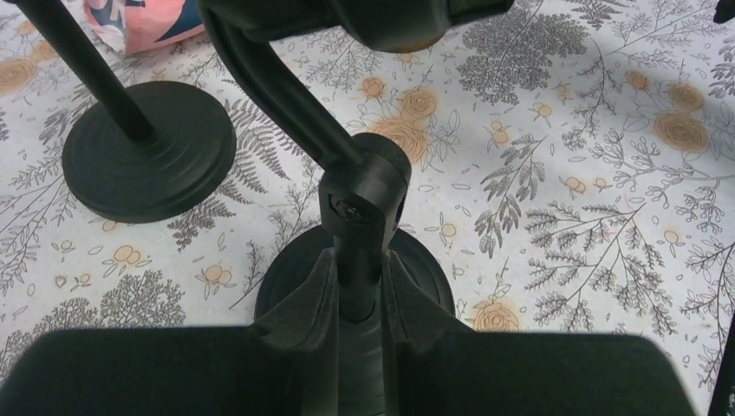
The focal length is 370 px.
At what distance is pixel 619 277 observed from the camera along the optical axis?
0.232m

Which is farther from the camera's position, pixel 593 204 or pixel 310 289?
pixel 593 204

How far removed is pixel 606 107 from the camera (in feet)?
0.967

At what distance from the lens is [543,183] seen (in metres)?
0.261

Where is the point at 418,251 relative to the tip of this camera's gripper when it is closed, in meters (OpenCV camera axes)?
(0.032, 0.005, 0.077)

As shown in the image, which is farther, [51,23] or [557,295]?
[557,295]

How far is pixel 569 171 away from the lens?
0.266m

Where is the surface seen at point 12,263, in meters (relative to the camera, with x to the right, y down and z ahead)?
(-0.219, 0.031, 0.226)

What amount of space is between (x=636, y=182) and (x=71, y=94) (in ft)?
1.409

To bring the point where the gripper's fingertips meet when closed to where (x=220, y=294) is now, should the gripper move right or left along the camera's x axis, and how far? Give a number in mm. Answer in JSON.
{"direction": "left", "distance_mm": 86}

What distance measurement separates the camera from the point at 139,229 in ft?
0.782

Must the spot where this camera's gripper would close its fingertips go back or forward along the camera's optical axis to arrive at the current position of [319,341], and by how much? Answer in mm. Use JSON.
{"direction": "back", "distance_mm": 79}

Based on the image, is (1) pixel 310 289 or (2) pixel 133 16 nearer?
(1) pixel 310 289

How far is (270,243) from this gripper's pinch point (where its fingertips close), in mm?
106

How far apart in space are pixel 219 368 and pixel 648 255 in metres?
0.283

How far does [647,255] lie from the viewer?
239 millimetres

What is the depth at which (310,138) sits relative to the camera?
0.278 feet

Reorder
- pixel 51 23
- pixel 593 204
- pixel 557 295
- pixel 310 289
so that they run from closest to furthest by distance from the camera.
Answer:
1. pixel 310 289
2. pixel 51 23
3. pixel 557 295
4. pixel 593 204

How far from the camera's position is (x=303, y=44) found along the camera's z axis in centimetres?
31.8

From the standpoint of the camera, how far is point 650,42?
33.1 centimetres

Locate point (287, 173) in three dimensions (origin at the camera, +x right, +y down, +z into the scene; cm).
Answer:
(-5.7, -2.7, 26.0)

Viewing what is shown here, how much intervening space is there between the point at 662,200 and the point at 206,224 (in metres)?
0.311

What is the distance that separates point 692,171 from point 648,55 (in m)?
0.121

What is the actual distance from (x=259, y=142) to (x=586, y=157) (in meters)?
0.240

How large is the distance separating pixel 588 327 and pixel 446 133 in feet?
0.516

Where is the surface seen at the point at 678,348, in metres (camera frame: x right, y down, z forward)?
(0.178, 0.079, 0.213)

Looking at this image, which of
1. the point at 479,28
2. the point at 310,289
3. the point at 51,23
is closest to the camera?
the point at 310,289
